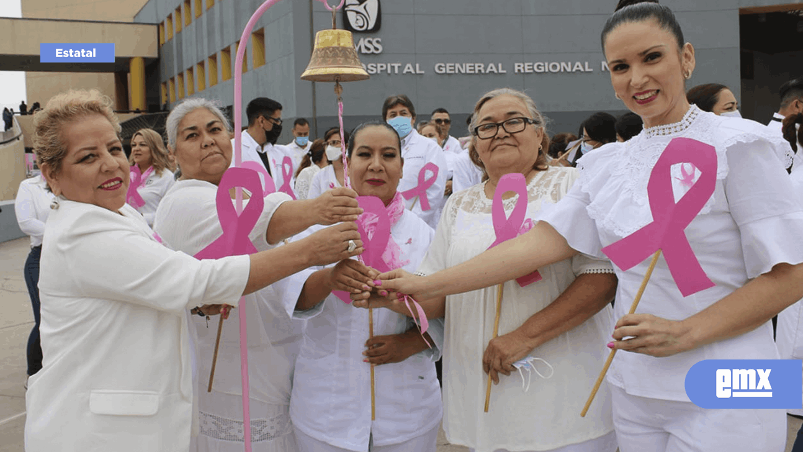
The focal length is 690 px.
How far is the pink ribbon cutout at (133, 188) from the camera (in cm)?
534.4
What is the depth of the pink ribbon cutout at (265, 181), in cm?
328.5
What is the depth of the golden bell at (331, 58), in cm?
262.7
